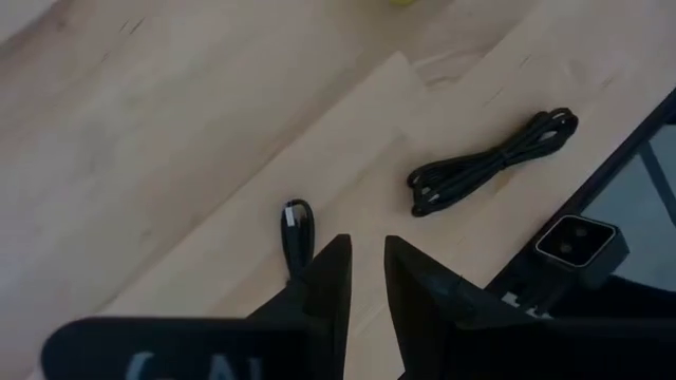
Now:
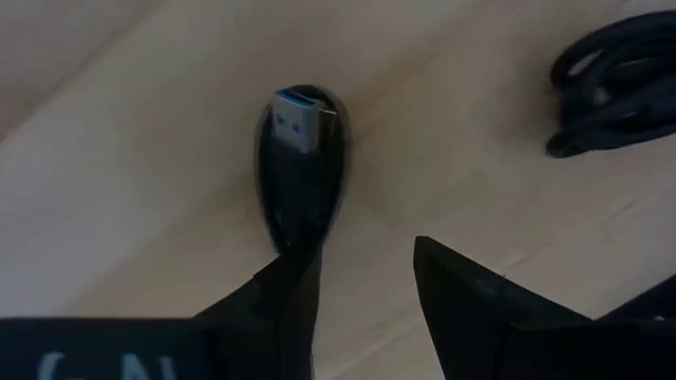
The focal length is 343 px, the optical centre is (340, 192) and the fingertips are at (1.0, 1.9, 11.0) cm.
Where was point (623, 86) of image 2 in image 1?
[433, 185]
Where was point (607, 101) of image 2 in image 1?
[428, 192]
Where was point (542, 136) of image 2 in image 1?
[408, 209]
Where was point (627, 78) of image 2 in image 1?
[433, 183]
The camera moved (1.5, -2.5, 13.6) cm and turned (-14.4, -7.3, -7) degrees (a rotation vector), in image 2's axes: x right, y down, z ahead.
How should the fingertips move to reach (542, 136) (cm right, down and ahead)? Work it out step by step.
Match in image 1: (408, 209)
Lens distortion: small
Without the rotation = (408, 209) rotated by (14.4, 7.3, 7) degrees = (459, 133)
Disparity in x = 459 - 542 = -83 px
Pixels from centre = 459 - 340 = 119 px
Depth = (focal length × move right - pixels from centre × move ahead) / disparity = (343 × 1.5 - 119 × 13.6) / (-83) = (514.5 - 1618.4) / (-83) = -1103.9 / (-83) = 13.3 cm
Right of the camera = (x - centre x) × depth / focal length = (542 - 340) × 13.3 / 343 = 7.8 cm
Down from the camera = (y - centre y) × depth / focal length = (136 - 192) × 13.3 / 343 = -2.2 cm
Offset = (right, down, depth) - fingertips = (7.8, -2.2, 13.3) - (1.0, 1.9, 11.0) = (6.8, -4.1, 2.3) cm
Between the fingers? no
